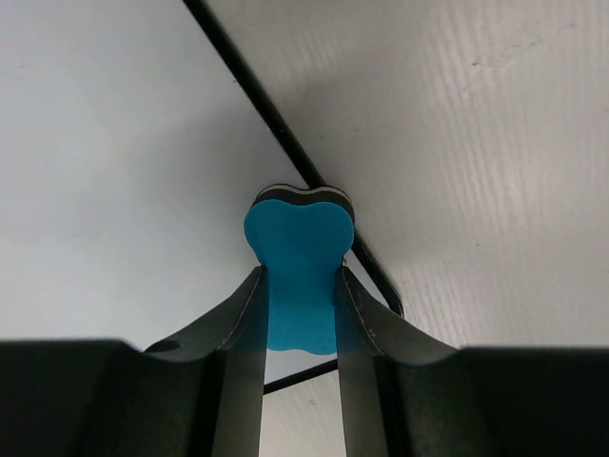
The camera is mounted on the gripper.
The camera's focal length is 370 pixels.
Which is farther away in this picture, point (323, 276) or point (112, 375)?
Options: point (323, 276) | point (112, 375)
point (323, 276)
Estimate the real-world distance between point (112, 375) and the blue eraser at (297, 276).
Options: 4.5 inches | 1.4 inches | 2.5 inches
4.5 inches
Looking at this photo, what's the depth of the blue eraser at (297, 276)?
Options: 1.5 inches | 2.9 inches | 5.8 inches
5.8 inches
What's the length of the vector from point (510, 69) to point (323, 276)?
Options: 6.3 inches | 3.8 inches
3.8 inches
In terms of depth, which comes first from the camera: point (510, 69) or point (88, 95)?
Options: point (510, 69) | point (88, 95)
point (510, 69)
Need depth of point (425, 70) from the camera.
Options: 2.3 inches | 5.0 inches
5.0 inches
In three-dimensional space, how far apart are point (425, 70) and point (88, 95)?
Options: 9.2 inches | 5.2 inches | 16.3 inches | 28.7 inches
5.2 inches
